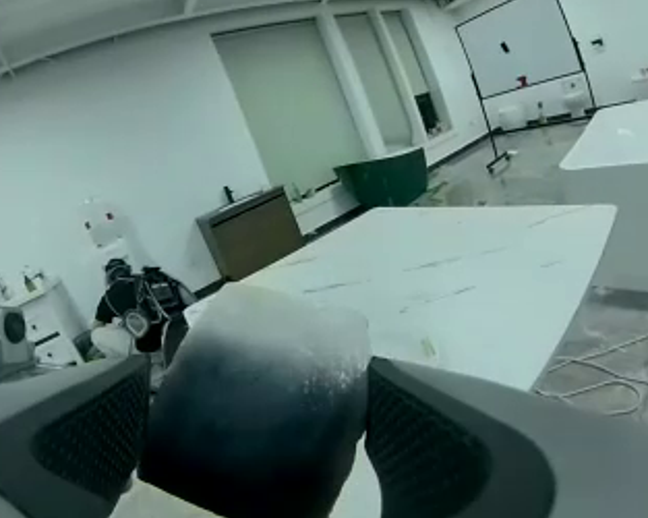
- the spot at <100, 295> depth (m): 2.413
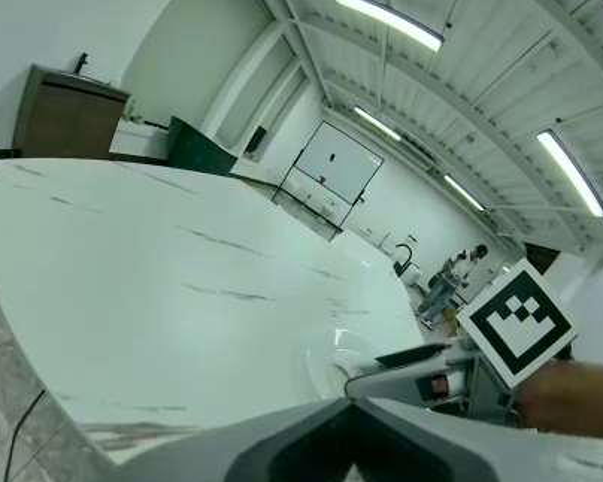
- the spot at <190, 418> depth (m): 0.113
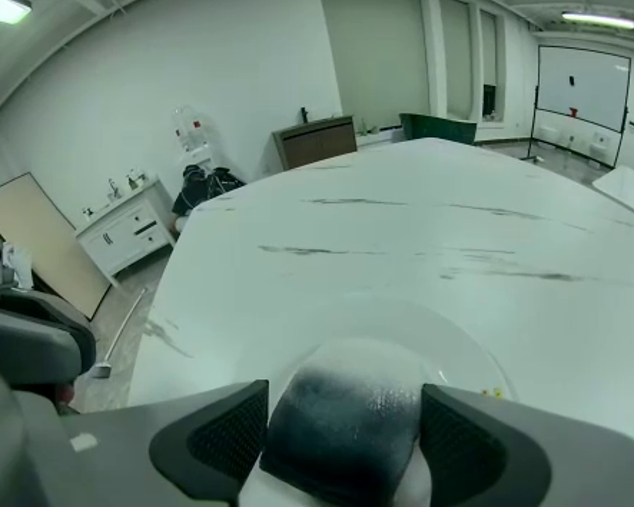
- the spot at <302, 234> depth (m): 0.262
